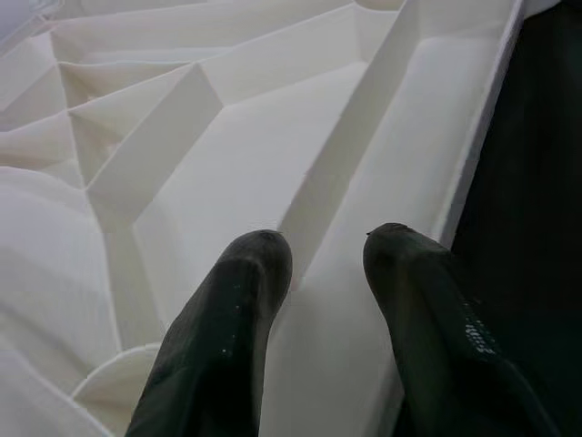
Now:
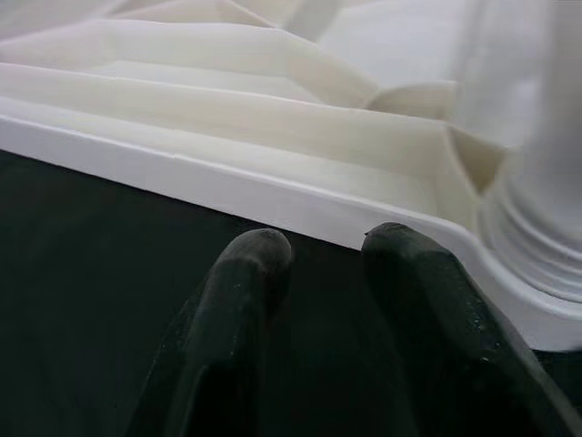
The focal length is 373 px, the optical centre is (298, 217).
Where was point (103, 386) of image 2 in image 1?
out of view
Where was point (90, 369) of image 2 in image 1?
out of view
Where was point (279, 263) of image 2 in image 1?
on the gripper
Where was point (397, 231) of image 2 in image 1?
on the gripper
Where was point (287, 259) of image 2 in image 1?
on the gripper
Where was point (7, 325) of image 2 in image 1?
out of view
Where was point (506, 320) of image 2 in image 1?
on the gripper
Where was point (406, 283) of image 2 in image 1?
on the gripper
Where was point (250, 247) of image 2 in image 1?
on the gripper
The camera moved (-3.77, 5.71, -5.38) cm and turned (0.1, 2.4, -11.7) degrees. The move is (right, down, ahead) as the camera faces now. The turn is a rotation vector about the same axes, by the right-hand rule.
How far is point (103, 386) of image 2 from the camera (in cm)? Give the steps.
In image 1: out of view, so can't triangulate
Depth ≈ 15.9 cm
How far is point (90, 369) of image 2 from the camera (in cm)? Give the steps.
In image 1: out of view, so can't triangulate
Depth ≈ 16.4 cm
